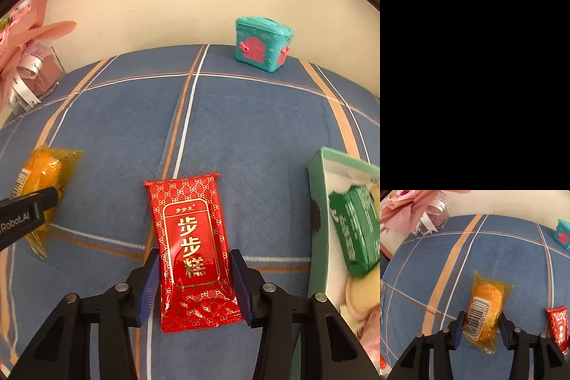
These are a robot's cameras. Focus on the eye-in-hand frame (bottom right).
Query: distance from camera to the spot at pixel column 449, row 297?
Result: 16.4 centimeters
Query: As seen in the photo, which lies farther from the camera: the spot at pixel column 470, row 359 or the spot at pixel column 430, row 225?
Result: the spot at pixel column 430, row 225
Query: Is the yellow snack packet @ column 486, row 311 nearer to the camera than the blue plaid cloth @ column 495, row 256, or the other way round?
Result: the yellow snack packet
